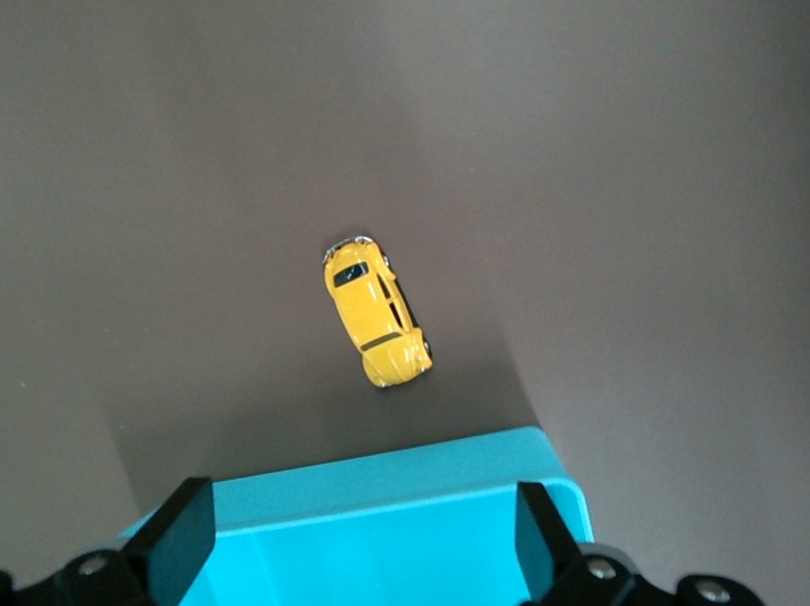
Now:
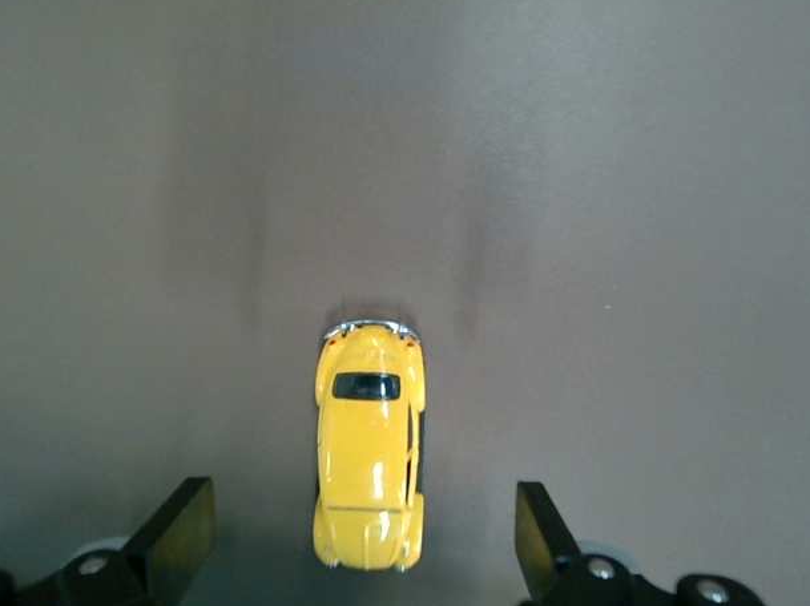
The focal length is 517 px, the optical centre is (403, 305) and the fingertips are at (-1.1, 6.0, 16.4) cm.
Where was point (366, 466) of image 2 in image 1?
[368, 315]
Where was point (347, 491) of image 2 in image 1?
[365, 332]
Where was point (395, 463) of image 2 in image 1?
[383, 306]
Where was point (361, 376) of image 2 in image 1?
[345, 270]
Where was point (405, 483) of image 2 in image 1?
[394, 316]
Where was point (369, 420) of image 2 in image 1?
[358, 290]
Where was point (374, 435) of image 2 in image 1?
[362, 296]
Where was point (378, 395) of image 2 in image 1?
[357, 275]
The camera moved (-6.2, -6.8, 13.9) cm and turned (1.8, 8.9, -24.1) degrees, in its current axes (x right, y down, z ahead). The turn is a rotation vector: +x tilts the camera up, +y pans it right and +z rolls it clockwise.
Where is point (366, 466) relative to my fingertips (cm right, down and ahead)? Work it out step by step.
In image 1: (368, 315)
Lens distortion: small
Without the rotation = (368, 315) rotated by (-1.8, -8.9, 24.1) degrees = (284, 299)
Disparity in y = 299 - 466 = -167 px
Pixels from centre = 299 - 305 = -6 px
Depth = (focal length · move down - pixels from centre · move ahead) / disparity = (517 · (-6.8) - (-6) · 13.9) / (-167) = (-3515.6 - (-83.4)) / (-167) = -3432.2 / (-167) = 20.6 cm
Right of the camera = (x - centre x) · depth / focal length = (366 - 403) · 20.6 / 517 = -1.5 cm
Down from the camera = (y - centre y) · depth / focal length = (466 - 305) · 20.6 / 517 = 6.4 cm
From the fingertips = (right, down, depth) - fingertips = (-1.5, 6.4, 20.6) - (-1.1, 6.0, 16.4) = (-0.4, 0.4, 4.2) cm
Would closing now pinch that exact spot? no
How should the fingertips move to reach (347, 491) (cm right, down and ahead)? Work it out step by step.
In image 1: (365, 332)
Lens distortion: small
Without the rotation = (365, 332) rotated by (-1.8, -8.9, 24.1) degrees = (273, 313)
Disparity in y = 313 - 491 = -178 px
Pixels from centre = 313 - 305 = 8 px
Depth = (focal length · move down - pixels from centre · move ahead) / disparity = (517 · (-6.8) - 8 · 13.9) / (-178) = (-3515.6 - 111.2) / (-178) = -3626.8 / (-178) = 20.4 cm
Right of the camera = (x - centre x) · depth / focal length = (347 - 403) · 20.4 / 517 = -2.2 cm
Down from the camera = (y - centre y) · depth / focal length = (491 - 305) · 20.4 / 517 = 7.3 cm
From the fingertips = (right, down, depth) - fingertips = (-2.2, 7.3, 20.4) - (-1.1, 6.0, 16.4) = (-1.1, 1.3, 4.0) cm
Would closing now pinch that exact spot? no
